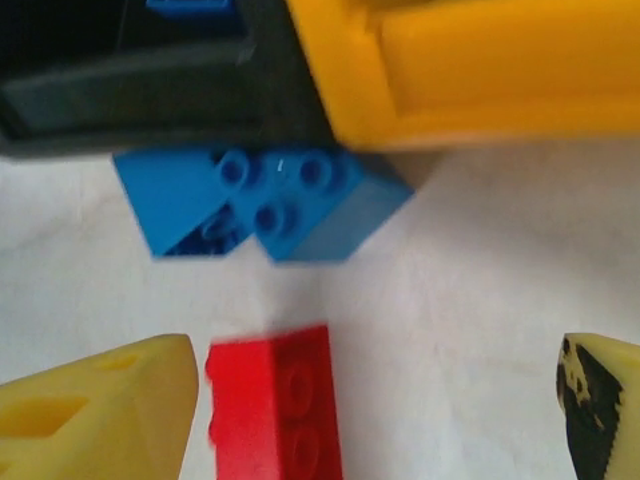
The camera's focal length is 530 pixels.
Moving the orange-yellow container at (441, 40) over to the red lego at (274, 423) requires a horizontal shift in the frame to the left.
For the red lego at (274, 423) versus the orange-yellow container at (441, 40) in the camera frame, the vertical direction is down.
